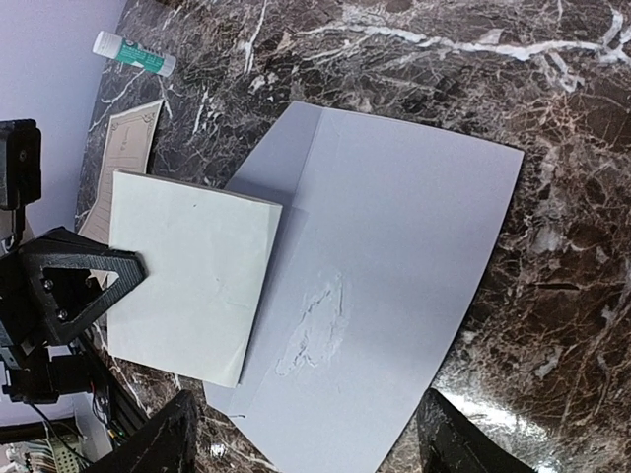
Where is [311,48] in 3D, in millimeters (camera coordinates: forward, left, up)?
(191, -3, 119)

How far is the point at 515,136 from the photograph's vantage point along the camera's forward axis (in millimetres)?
119

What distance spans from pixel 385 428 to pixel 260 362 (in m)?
0.09

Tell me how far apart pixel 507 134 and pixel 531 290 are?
6.5 cm

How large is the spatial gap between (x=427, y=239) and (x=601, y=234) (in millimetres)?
76

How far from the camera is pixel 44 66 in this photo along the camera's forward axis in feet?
1.49

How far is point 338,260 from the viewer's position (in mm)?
170

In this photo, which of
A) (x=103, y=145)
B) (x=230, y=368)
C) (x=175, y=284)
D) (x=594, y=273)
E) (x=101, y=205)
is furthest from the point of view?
(x=103, y=145)

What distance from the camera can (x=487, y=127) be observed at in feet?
0.41

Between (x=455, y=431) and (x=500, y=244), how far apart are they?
8.3 centimetres

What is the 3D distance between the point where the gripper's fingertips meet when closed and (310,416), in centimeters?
9.5

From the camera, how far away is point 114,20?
543 millimetres

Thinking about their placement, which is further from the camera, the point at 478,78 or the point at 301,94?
the point at 301,94

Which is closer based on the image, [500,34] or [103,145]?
[500,34]

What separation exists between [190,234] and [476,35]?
0.18 metres

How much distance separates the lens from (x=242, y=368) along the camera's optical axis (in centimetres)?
21.0

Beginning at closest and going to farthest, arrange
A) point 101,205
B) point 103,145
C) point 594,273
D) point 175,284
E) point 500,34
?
point 594,273 < point 500,34 < point 175,284 < point 101,205 < point 103,145

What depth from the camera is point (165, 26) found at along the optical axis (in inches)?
13.55

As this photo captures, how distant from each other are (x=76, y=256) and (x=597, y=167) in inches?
10.10

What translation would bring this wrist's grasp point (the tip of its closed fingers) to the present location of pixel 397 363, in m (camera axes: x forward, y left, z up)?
(0.052, -0.042, -0.006)

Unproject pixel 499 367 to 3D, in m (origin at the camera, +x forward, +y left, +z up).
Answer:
(0.118, -0.080, -0.054)

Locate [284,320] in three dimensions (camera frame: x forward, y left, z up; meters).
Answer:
(0.190, 0.013, -0.048)

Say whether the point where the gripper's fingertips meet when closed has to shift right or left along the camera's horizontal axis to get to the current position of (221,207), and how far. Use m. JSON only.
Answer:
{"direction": "left", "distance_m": 0.044}

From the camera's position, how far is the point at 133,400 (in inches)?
13.19

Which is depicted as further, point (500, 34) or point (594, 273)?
point (500, 34)

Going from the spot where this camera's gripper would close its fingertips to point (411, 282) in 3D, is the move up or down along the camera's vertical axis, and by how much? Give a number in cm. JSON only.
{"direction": "up", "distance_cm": 3.2}

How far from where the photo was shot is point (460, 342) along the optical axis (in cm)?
13.0
